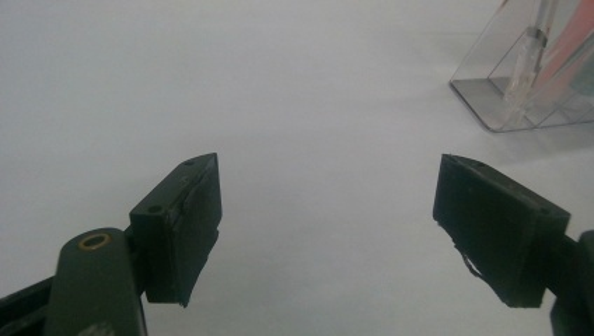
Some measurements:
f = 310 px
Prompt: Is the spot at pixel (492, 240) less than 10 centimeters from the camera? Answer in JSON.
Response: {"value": true}

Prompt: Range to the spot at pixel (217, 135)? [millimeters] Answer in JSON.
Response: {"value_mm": 175}

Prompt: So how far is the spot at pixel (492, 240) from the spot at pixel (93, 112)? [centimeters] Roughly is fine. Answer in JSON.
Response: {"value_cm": 19}

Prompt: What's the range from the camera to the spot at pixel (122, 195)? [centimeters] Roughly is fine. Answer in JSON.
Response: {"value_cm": 14}

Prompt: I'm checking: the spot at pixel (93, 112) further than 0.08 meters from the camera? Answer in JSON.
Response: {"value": true}

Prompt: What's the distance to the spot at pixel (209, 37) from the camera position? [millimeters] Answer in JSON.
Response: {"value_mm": 231}

